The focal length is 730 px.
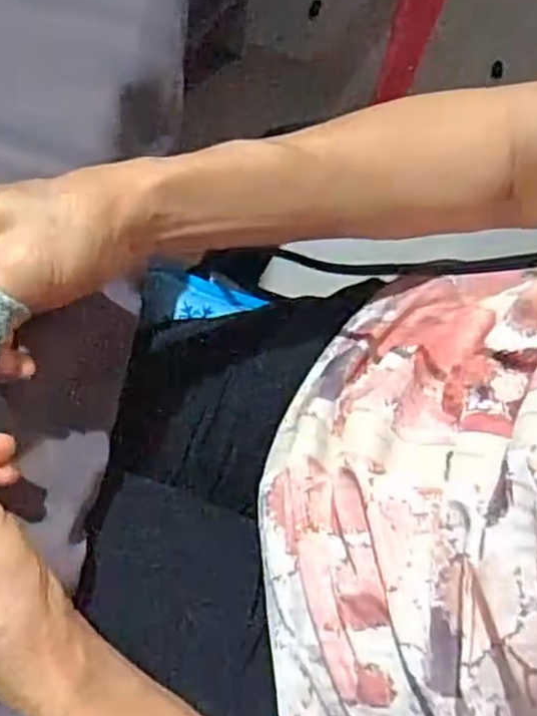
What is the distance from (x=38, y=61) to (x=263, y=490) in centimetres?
27.4

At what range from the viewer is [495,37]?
1.34 meters

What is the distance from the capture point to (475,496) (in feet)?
0.94

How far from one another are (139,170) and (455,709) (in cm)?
25.5

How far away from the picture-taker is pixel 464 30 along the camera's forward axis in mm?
1327

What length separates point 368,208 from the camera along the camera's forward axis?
1.199 feet

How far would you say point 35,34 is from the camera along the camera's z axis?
40.3 cm

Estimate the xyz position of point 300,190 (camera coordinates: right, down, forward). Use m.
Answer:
(0.014, -0.081, 0.344)

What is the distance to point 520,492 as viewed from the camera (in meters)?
0.25

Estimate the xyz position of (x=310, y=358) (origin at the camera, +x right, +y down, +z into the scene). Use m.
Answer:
(0.023, -0.002, 0.442)

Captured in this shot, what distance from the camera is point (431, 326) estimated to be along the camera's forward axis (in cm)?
39.6

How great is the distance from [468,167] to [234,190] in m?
0.12

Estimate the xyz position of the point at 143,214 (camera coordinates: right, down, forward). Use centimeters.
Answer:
(-5.5, -6.3, 30.7)

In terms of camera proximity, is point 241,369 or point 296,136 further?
point 241,369

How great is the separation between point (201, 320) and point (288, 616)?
0.24 meters

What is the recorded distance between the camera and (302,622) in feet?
1.17

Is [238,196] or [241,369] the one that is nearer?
[238,196]

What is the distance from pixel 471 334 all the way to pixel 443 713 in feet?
0.54

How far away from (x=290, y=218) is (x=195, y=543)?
187 mm

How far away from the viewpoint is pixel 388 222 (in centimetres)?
37.9
